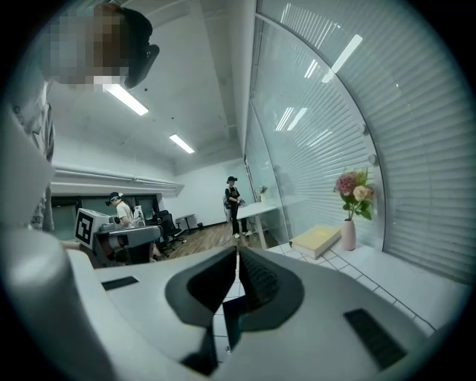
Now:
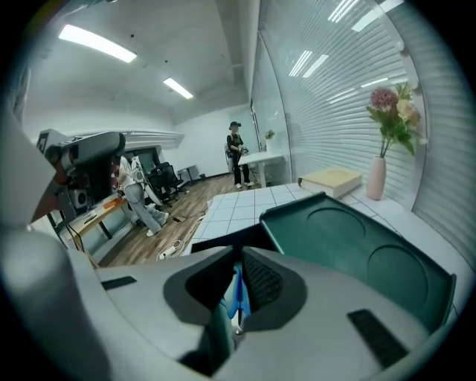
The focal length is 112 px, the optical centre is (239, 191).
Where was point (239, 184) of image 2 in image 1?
[237, 234]
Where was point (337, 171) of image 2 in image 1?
[319, 230]
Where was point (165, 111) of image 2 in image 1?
[168, 161]
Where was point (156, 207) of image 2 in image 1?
[154, 256]
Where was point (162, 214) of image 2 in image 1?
hidden
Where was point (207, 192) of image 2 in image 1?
[205, 242]
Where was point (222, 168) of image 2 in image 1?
[219, 218]
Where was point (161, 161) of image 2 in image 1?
[161, 209]
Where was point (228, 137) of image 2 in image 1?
[226, 190]
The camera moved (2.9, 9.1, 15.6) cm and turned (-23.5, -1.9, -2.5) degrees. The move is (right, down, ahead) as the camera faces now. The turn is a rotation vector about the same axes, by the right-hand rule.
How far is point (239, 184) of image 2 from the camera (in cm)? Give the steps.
In image 1: (237, 234)
Lens distortion: small
Without the rotation = (237, 234) rotated by (23.5, 1.9, 2.5) degrees = (240, 186)
Parallax in y = 186 - 184 = 2 px, too small to triangulate
Depth ≈ 313.0 cm
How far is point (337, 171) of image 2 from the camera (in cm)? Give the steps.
In image 1: (319, 230)
Lens distortion: too large to triangulate
Depth ≈ 36.3 cm
